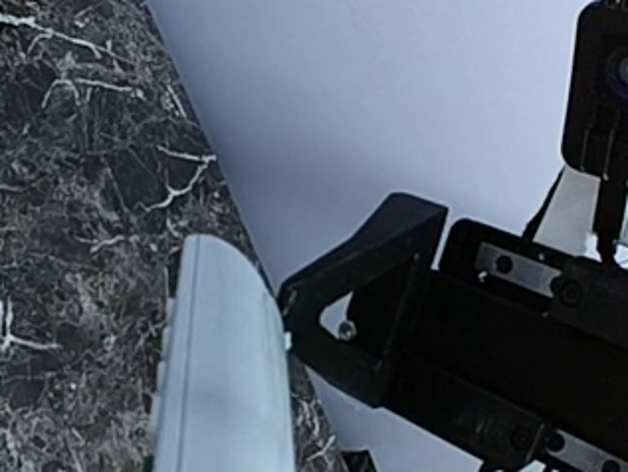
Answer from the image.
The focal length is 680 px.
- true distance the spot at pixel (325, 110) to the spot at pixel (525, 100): 22.7 cm
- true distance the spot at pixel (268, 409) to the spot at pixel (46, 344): 34.0 cm
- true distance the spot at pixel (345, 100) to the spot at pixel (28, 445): 53.6 cm
